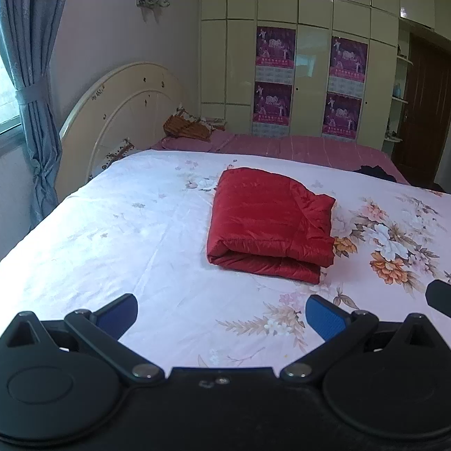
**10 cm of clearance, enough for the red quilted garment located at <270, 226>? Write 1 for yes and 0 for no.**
0

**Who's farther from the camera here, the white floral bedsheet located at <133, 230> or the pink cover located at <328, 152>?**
The pink cover

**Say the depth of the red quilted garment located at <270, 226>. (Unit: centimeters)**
43.4 cm

